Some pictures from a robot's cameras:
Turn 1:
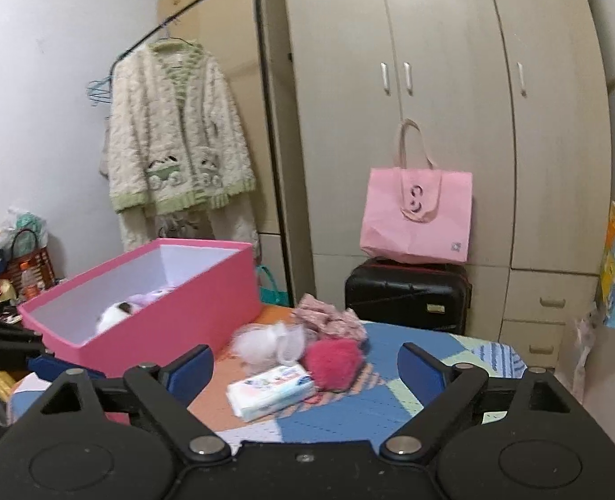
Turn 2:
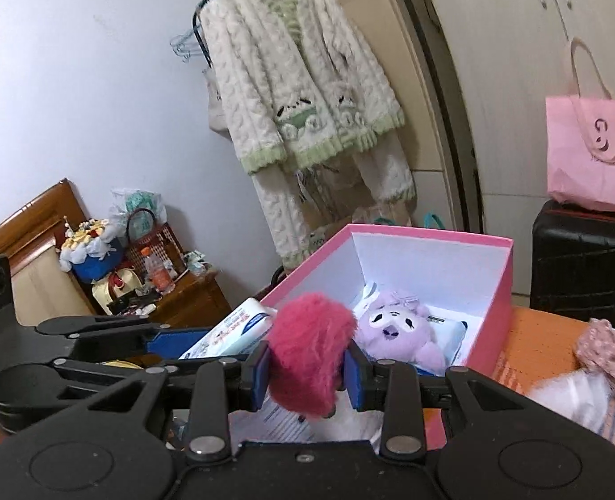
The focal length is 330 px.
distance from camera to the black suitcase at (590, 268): 58 cm
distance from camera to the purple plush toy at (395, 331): 31 cm
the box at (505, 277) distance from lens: 26 cm
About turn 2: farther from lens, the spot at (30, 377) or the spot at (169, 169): The spot at (169, 169)
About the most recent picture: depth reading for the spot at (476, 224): 114 cm
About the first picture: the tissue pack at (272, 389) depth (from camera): 30 cm
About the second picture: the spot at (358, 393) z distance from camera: 10 cm
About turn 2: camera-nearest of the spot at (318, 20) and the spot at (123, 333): The spot at (123, 333)
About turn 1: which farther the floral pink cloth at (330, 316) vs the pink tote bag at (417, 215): The pink tote bag
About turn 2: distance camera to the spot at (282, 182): 99 cm
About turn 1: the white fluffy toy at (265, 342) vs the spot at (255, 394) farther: The white fluffy toy at (265, 342)
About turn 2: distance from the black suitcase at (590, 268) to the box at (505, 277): 59 cm
